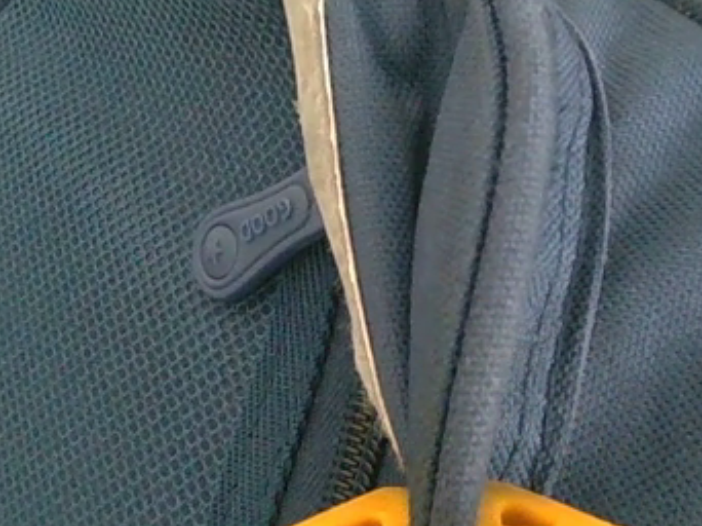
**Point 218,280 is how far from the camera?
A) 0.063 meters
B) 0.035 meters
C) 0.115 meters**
C)

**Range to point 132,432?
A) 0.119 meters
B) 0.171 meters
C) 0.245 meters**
A)

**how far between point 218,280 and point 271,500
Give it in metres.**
0.031 meters

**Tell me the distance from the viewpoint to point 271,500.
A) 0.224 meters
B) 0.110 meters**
B)

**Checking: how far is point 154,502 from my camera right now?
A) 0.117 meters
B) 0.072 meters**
A)

